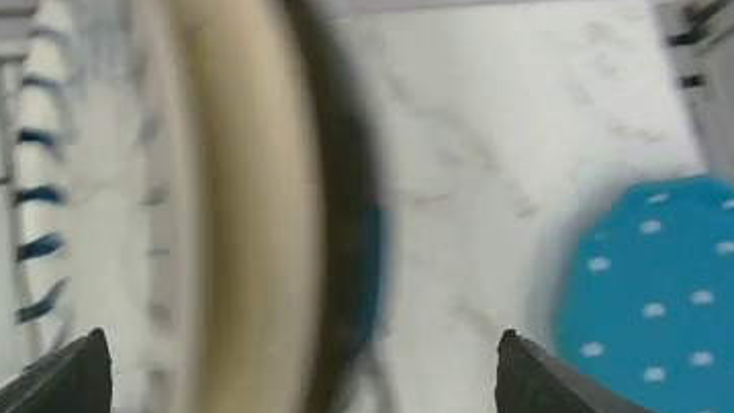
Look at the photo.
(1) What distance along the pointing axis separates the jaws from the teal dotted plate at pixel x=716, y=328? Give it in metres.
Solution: Approx. 0.173 m.
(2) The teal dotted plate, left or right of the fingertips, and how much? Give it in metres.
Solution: 0.231 m right.
